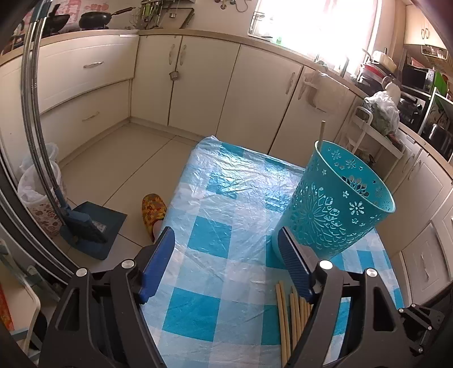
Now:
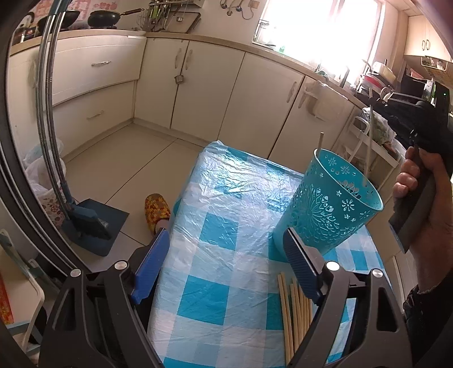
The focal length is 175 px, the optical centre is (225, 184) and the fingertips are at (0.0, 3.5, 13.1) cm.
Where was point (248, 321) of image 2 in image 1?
[241, 337]
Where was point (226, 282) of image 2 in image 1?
[217, 294]
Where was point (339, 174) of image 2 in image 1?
[344, 169]
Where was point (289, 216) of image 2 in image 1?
[288, 219]
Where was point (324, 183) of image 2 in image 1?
[327, 181]
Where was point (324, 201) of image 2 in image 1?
[328, 203]
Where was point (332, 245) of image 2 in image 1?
[336, 252]
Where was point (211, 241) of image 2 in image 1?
[201, 248]
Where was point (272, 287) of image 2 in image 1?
[269, 299]
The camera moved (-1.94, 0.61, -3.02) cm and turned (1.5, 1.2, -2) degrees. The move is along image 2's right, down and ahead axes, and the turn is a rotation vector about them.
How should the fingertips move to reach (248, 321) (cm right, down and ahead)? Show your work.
Match in image 1: (241, 337)
Lens distortion: too large to triangulate
Depth ≈ 16.3 cm
Right of the camera ≈ 2.9 cm
Down from the camera ≈ 16.9 cm
Offset = (right, down, depth) - fingertips = (2.9, 16.9, 16.3) - (0.0, 3.5, 13.1) = (2.9, 13.4, 3.2) cm
If I closed now, would that point be between the fingertips? no
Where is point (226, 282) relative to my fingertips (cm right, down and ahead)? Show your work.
Match in image 1: (217, 294)
Lens distortion: too large to triangulate
Depth ≈ 20.1 cm
Right of the camera ≈ 0.2 cm
Down from the camera ≈ 12.8 cm
Offset = (right, down, depth) - fingertips = (0.2, 12.8, 20.1) - (0.0, 3.5, 13.1) = (0.2, 9.3, 7.0) cm
If I closed now, would that point be between the fingertips? no
